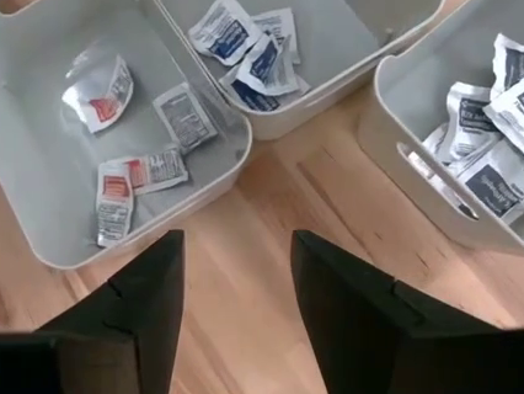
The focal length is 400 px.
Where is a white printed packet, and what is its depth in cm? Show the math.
Pixel: (115, 186)
Opposite edges: (96, 205), (133, 205)
Apparent size = 133 - 96 = 37 px
True size ≈ 2.8 cm
Distance from the camera = focal length × true size / apparent size = 400 × 2.8 / 37 = 30.3 cm
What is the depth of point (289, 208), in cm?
28.3
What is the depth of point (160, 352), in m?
0.075
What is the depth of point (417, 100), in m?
0.284
